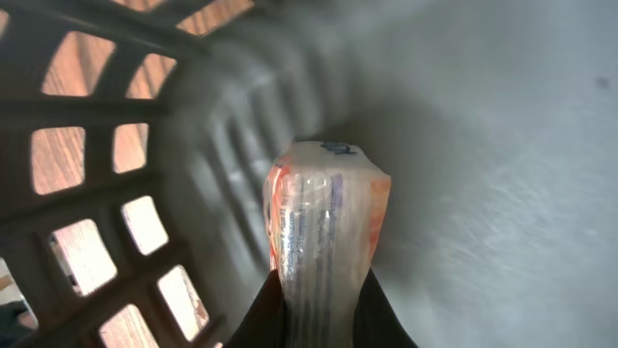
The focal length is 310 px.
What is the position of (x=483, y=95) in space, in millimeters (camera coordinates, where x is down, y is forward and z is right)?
(-26, 102, 56)

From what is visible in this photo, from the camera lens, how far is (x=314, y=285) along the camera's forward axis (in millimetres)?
67

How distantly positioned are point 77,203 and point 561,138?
0.147 metres

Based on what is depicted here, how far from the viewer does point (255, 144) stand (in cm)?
11.9

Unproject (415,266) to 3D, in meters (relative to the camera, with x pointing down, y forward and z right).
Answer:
(0.035, 0.120, 0.040)

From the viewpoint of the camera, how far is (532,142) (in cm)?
10.2

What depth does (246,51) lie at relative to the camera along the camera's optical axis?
0.358ft

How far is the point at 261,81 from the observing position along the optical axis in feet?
0.373

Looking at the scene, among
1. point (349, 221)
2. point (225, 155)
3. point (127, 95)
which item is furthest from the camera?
point (225, 155)

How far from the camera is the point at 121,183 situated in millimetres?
100

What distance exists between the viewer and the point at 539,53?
96mm

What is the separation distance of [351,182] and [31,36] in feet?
0.231

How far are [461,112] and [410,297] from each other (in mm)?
73

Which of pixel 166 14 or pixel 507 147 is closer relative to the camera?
pixel 166 14

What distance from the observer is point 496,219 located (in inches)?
4.33

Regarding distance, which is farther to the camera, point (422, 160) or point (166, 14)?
point (422, 160)

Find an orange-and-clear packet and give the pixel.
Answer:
[323, 213]

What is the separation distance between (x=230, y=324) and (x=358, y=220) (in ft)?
0.286
